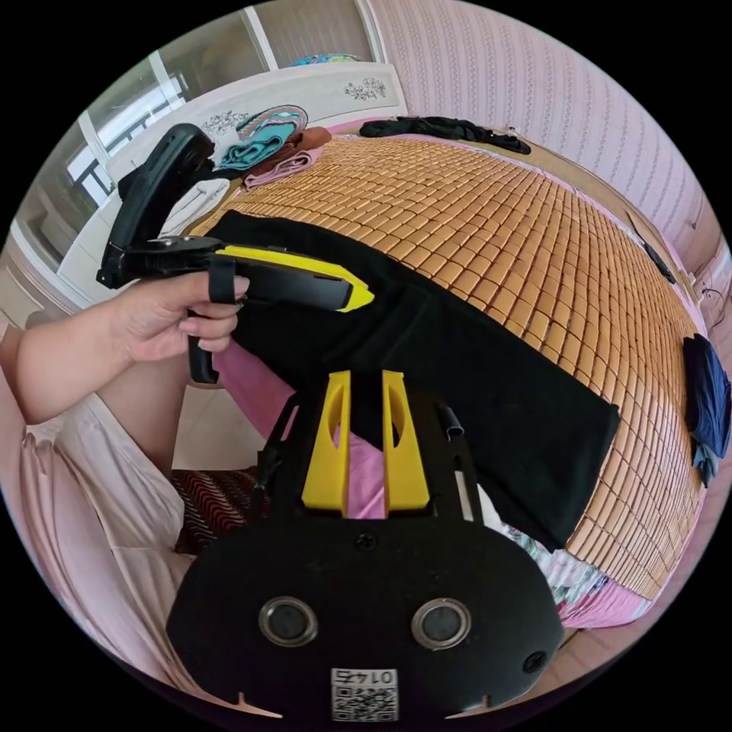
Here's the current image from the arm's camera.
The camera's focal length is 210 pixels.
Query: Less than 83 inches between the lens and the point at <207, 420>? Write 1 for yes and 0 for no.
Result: 1
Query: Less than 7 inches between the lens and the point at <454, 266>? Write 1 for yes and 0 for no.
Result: 0
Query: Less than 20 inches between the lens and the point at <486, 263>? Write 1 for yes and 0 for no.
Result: 1
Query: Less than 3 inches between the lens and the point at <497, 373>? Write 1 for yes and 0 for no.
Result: 0
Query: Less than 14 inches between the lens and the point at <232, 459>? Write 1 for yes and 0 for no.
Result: 0
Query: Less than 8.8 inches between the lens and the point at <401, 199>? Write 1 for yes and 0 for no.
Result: 0
